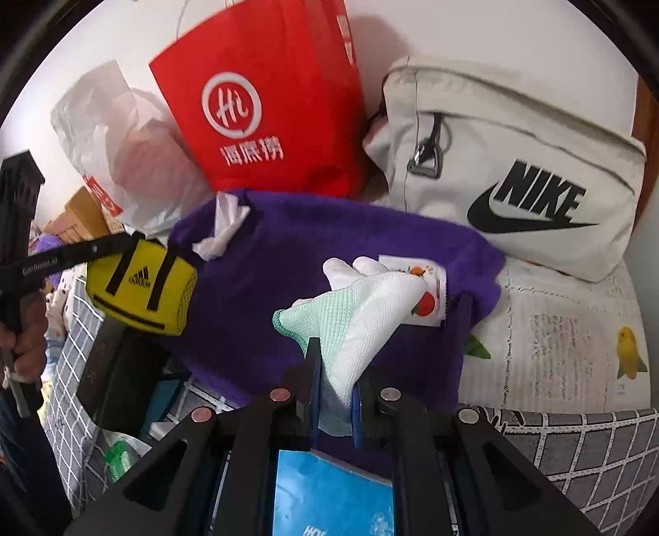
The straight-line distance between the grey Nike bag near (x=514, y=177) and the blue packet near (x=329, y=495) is 25.6 cm.
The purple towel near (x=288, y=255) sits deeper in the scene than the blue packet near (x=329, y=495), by 17.6 cm.
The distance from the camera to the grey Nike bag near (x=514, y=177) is 16.2 cm.
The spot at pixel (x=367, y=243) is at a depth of 25.3 cm.
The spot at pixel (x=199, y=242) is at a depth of 29.7 cm.
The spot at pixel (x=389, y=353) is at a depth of 18.6 cm.
